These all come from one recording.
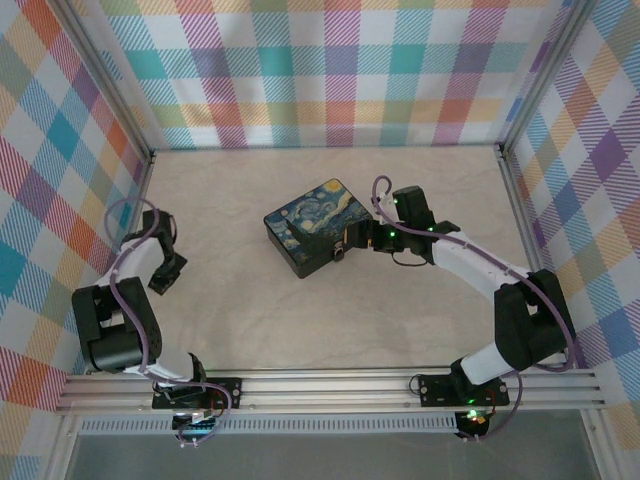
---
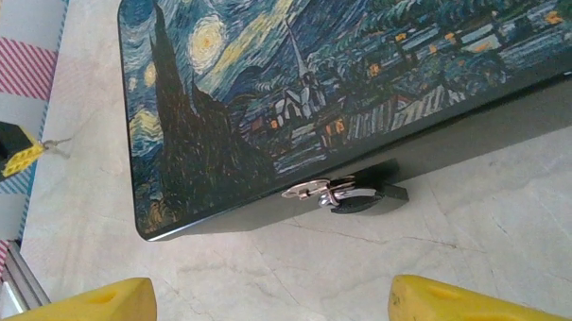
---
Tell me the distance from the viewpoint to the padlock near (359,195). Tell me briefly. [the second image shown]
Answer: About 17.9 cm.
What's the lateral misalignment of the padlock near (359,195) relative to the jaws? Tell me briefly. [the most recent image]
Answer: I'd say 4.4 cm to the right.
